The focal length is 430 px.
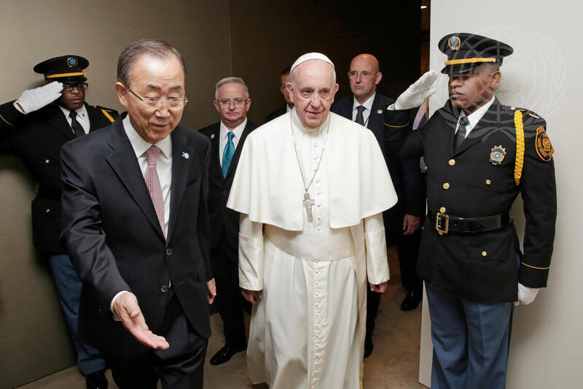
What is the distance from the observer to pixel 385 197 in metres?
2.38

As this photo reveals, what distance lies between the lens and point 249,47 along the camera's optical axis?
438 centimetres

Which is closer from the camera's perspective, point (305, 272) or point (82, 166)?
point (82, 166)

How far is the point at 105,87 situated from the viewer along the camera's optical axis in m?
3.31

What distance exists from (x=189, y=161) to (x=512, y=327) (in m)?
2.05

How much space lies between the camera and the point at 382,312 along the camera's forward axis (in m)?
4.00

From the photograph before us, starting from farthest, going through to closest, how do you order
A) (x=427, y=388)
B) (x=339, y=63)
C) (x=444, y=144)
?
(x=339, y=63) > (x=427, y=388) > (x=444, y=144)

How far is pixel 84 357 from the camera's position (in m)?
3.04

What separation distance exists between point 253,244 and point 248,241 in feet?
0.13

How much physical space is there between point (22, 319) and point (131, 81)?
239 centimetres

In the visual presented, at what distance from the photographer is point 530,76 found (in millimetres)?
2176

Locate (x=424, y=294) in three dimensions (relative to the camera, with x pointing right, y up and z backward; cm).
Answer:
(86, -64, -278)

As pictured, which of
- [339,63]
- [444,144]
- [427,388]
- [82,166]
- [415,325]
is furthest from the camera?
[339,63]

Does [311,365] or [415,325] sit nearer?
[311,365]

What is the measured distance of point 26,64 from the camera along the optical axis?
2902 mm

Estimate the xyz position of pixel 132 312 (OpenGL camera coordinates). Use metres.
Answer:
(-0.51, -0.38, -1.38)

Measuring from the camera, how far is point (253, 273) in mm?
2482

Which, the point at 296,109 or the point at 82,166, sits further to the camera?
the point at 296,109

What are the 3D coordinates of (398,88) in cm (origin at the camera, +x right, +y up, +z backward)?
(167, 165, -673)

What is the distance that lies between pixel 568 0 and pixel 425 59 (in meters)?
5.92

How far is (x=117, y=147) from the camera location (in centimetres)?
163

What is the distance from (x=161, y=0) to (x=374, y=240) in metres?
2.72

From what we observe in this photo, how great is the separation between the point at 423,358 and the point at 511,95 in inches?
69.4
